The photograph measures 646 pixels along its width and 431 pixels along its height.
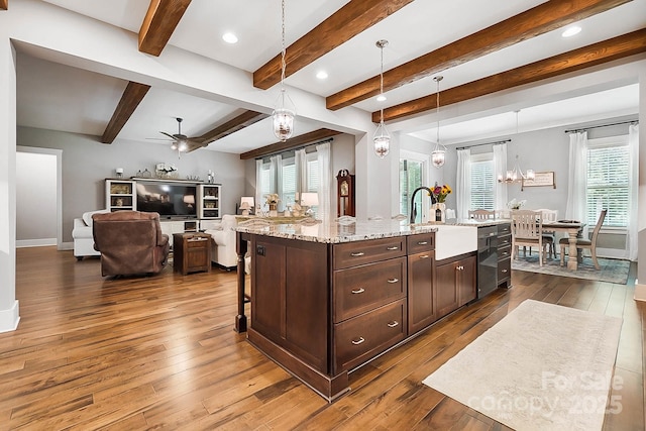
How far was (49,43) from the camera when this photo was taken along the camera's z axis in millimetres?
2773

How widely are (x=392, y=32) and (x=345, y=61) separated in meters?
0.77

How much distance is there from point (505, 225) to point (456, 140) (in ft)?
17.2

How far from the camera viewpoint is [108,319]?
113 inches

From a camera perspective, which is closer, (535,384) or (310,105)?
(535,384)

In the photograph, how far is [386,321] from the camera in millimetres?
2086

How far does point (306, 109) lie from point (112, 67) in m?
2.61

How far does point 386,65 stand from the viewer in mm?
4016

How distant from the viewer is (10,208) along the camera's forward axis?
2670 millimetres

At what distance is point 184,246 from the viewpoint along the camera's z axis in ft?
15.5

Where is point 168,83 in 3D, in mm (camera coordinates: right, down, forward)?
(-1812, -1546, 3520)

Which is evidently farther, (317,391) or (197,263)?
(197,263)

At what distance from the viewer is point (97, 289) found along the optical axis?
3.96m

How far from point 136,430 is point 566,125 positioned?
8.84 meters

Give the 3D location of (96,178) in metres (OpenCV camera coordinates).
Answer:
(-5.96, -0.98, 7.92)

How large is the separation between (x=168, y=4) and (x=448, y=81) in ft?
12.3

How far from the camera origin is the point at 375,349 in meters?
2.02

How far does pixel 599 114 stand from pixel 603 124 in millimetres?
261

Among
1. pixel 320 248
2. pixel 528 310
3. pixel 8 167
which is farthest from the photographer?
pixel 528 310

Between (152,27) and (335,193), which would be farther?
(335,193)

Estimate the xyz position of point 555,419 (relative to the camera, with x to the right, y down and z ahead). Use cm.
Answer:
(117, 102, 151)

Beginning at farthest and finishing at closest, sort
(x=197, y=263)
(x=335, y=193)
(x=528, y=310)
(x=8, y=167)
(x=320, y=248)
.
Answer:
(x=335, y=193), (x=197, y=263), (x=528, y=310), (x=8, y=167), (x=320, y=248)

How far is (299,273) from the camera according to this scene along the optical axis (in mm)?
1928
